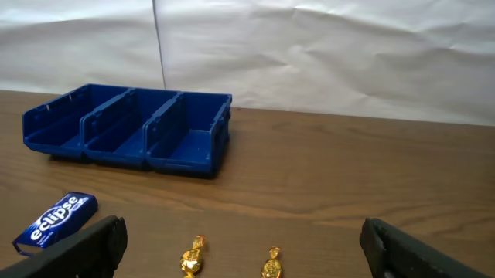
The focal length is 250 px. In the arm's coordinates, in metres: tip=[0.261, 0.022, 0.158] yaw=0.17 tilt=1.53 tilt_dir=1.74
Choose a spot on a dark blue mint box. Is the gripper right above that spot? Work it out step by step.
Dark blue mint box: pixel (64, 218)
Where the gripper would land: below the image
Gap right in the image ≈ -0.202 m
Gap up in the image ≈ 0.123 m
Image right, in the arm's axes = (cos(yaw), sin(yaw)) = (cos(0.17), sin(0.17)) = (0.986, 0.169)
Image up, in the arm's axes = (-sin(yaw), cos(yaw)) = (-0.169, 0.986)
Move = gap right · image right + gap up · image up = -0.202 · (0.986, 0.169) + 0.123 · (-0.169, 0.986) = (-0.220, 0.087) m
Goal = tip + move = (0.261, 0.022) + (-0.220, 0.087) = (0.041, 0.109) m
Length of the move = √((-0.220)² + 0.087²) = 0.237 m
Lined up (within 0.02 m)? 0.237 ≥ 0.02, so no
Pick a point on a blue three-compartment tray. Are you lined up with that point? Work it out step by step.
Blue three-compartment tray: pixel (122, 126)
Where the gripper would land: below the image
Gap right in the image ≈ -0.228 m
Gap up in the image ≈ 0.332 m
Image right, in the arm's axes = (cos(yaw), sin(yaw)) = (cos(0.17), sin(0.17)) = (0.986, 0.169)
Image up, in the arm's axes = (-sin(yaw), cos(yaw)) = (-0.169, 0.986)
Move = gap right · image right + gap up · image up = -0.228 · (0.986, 0.169) + 0.332 · (-0.169, 0.986) = (-0.281, 0.289) m
Goal = tip + move = (0.261, 0.022) + (-0.281, 0.289) = (-0.020, 0.311) m
Length of the move = √((-0.281)² + 0.289²) = 0.403 m
Lined up (within 0.02 m)? 0.403 ≥ 0.02, so no
